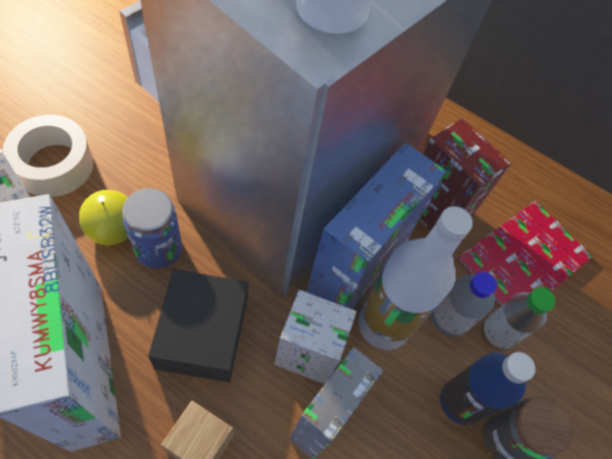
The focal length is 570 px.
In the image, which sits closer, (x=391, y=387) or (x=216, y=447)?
(x=216, y=447)

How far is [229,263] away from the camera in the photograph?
82.2cm

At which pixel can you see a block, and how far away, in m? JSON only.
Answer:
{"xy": [198, 435], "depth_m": 0.654}

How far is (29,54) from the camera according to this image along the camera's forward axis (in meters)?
0.964

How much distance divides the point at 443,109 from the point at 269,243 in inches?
18.76

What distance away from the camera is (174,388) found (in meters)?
0.733

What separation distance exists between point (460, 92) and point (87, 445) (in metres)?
0.786

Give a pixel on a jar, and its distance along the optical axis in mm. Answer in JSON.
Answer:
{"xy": [152, 228], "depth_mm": 706}

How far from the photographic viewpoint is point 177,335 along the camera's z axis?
0.703m

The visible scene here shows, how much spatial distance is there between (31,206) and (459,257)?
59.1 centimetres

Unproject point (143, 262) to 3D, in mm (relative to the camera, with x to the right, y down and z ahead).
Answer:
(-224, 46, 791)

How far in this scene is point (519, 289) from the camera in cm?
84.0

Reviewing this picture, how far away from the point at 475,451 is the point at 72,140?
0.706 meters

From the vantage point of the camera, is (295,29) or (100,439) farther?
(100,439)

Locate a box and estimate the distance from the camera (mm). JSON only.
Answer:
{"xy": [373, 227], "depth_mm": 625}

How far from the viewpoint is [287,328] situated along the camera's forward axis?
66.2 centimetres

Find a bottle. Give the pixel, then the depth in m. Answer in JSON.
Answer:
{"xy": [487, 386], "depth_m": 0.635}

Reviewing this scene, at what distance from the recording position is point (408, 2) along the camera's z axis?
0.480 metres

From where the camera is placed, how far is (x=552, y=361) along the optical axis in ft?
2.636

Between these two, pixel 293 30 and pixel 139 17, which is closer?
pixel 293 30

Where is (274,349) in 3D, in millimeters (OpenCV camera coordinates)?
(-42, 162, 770)
